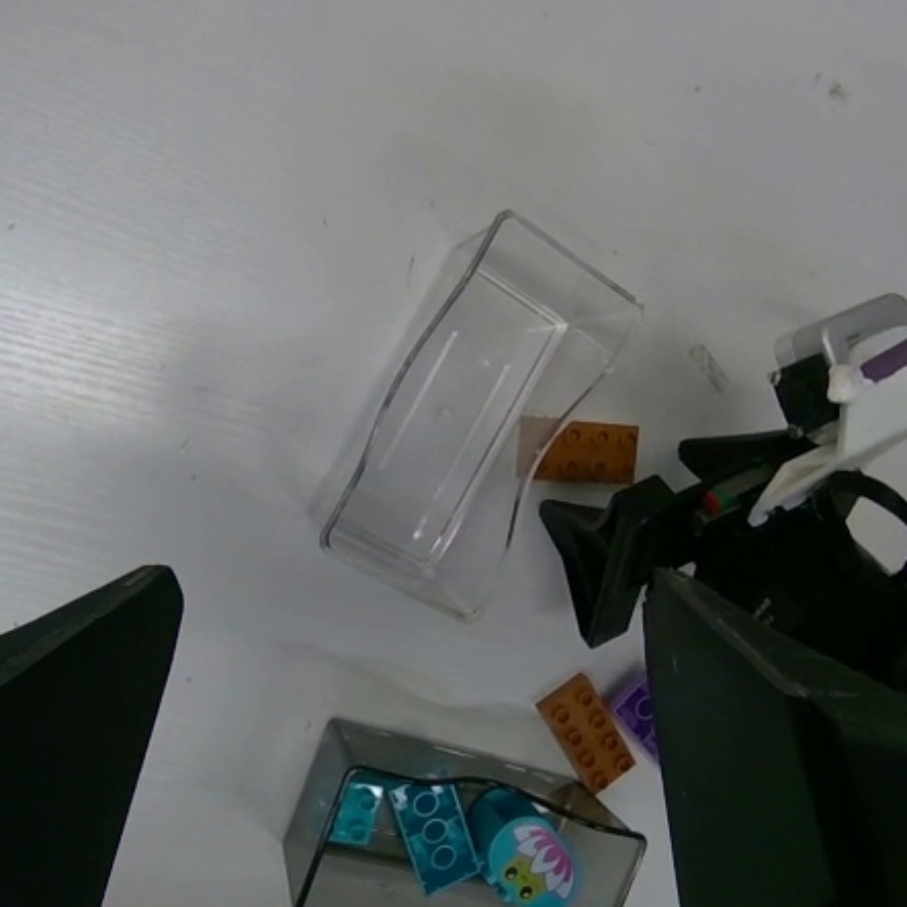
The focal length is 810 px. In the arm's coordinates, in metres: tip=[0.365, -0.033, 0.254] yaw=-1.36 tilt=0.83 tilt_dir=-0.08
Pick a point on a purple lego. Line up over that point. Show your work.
Purple lego: at (631, 705)
Going straight down, the gripper lands at: (259, 486)
Gap right in the picture ≈ 0.193 m
Gap up in the picture ≈ -0.119 m
Picture right, in the arm's axes = (cos(yaw), sin(yaw)) = (cos(-1.36), sin(-1.36)) = (0.209, -0.978)
Picture up, in the arm's axes = (-sin(yaw), cos(yaw)) = (0.978, 0.209)
Move = gap right · picture right + gap up · picture up = 0.193 · (0.209, -0.978) + (-0.119) · (0.978, 0.209) = (-0.076, -0.214) m
New position = tip + move = (0.365, -0.033) + (-0.076, -0.214) = (0.289, -0.247) m
Distance to move = √((-0.076)² + (-0.214)²) = 0.227 m
Lined up before moving (within 0.02 m)? 0.227 ≥ 0.02, so no
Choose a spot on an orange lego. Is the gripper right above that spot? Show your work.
Orange lego: at (576, 715)
Going straight down, the gripper lands at: (259, 486)
Gap right in the picture ≈ 0.166 m
Gap up in the picture ≈ -0.127 m
Picture right, in the arm's axes = (cos(yaw), sin(yaw)) = (cos(-1.36), sin(-1.36)) = (0.209, -0.978)
Picture up, in the arm's axes = (-sin(yaw), cos(yaw)) = (0.978, 0.209)
Move = gap right · picture right + gap up · picture up = 0.166 · (0.209, -0.978) + (-0.127) · (0.978, 0.209) = (-0.090, -0.189) m
New position = tip + move = (0.365, -0.033) + (-0.090, -0.189) = (0.275, -0.222) m
Distance to move = √((-0.090)² + (-0.189)²) = 0.209 m
Lined up (within 0.02 m)? 0.209 ≥ 0.02, so no
